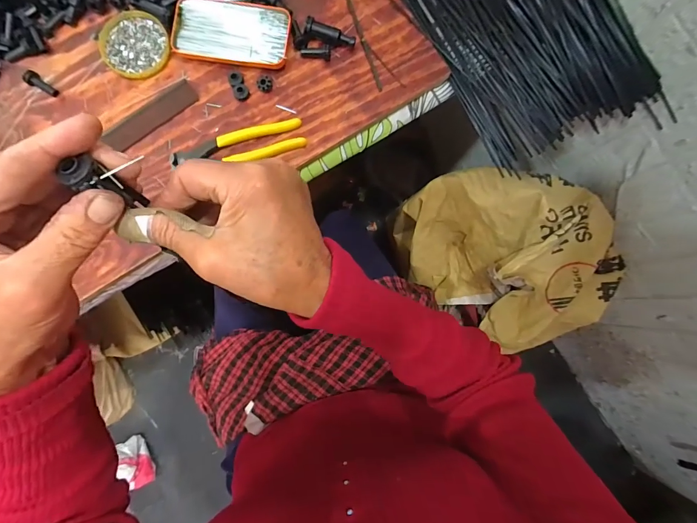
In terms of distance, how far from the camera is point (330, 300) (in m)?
0.219

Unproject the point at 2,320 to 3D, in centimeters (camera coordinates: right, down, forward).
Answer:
(-16.7, 2.9, 16.9)

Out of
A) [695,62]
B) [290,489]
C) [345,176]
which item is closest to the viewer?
[290,489]

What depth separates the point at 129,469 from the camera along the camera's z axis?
104.5cm

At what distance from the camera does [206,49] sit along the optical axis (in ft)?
1.487

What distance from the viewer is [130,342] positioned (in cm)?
111.4

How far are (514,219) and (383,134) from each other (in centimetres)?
32.7

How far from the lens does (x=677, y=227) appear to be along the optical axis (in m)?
0.549

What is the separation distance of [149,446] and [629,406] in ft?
4.840

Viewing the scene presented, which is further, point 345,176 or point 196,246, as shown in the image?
point 345,176

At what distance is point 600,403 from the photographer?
44.89 inches

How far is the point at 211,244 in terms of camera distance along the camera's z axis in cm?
19.7

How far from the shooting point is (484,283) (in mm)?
737

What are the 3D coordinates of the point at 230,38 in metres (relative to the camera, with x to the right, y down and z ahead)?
(-0.150, -0.284, 0.446)

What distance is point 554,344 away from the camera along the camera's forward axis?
1.176 meters

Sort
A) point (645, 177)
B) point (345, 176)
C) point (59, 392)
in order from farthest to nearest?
point (345, 176) > point (645, 177) > point (59, 392)

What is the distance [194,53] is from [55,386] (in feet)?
1.377

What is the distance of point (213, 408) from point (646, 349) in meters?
0.933

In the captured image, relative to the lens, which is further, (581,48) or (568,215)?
(568,215)

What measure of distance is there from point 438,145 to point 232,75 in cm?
76.2

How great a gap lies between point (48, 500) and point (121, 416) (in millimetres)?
1045

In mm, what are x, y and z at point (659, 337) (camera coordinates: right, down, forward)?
(670, 164, 755)

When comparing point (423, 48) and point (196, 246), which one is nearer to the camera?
point (196, 246)
